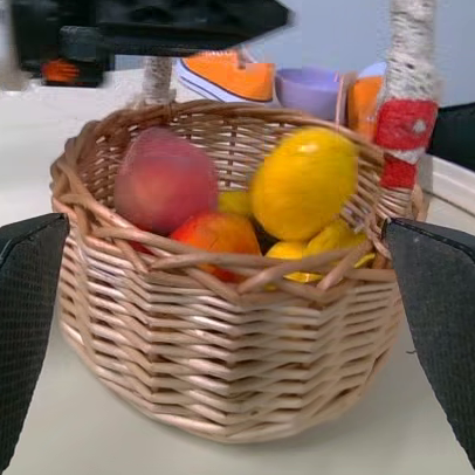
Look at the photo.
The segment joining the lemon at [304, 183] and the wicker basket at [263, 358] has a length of 11.4 cm.
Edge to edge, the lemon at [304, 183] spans 7.0 cm.
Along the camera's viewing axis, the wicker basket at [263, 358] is 18.2 cm out.
